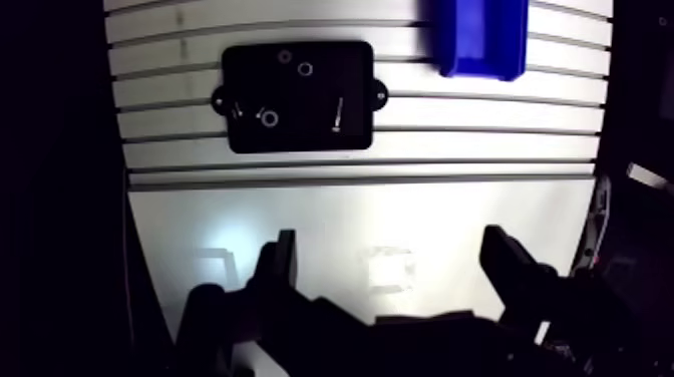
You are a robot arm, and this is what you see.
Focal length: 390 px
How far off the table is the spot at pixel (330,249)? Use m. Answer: 0.000 m
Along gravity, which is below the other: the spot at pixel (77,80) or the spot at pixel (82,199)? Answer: the spot at pixel (77,80)
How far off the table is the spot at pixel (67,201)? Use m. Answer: 0.131 m
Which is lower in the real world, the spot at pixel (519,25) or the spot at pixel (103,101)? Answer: the spot at pixel (103,101)
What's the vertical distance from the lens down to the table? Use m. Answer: 0.527 m
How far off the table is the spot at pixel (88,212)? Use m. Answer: 0.093 m
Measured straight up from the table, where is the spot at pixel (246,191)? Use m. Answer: 0.000 m
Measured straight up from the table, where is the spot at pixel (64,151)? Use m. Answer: 0.114 m
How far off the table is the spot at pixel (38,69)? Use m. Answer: 0.133 m
